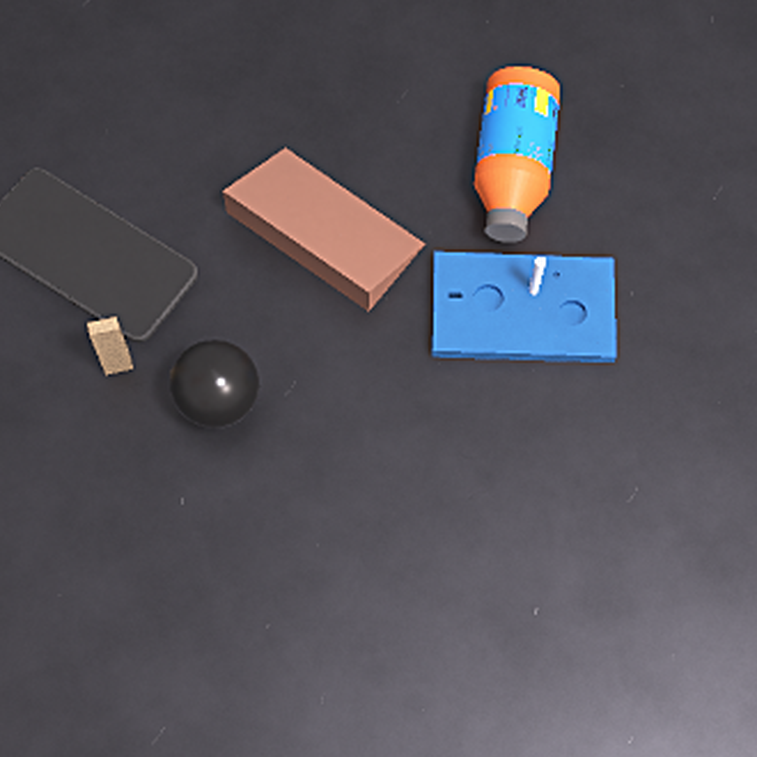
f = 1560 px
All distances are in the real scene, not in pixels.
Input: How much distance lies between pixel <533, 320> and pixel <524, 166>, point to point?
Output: About 11 cm.
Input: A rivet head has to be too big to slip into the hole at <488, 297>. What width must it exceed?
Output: About 2 cm.
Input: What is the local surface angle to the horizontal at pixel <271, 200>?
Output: About 26°.
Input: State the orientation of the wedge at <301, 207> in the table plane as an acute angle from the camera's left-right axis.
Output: About 37°.
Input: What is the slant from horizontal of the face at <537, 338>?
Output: About 0°.
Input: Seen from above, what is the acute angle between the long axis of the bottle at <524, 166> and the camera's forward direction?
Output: About 7°.
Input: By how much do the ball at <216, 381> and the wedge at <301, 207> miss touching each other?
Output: About 9 cm.
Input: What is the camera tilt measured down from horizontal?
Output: About 69°.
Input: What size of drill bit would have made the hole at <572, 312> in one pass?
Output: About 2 cm.
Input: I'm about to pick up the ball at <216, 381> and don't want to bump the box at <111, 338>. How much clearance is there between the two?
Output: About 3 cm.
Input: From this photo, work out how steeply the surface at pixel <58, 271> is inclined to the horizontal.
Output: About 1°.
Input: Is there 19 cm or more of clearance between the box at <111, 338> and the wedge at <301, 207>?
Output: No.
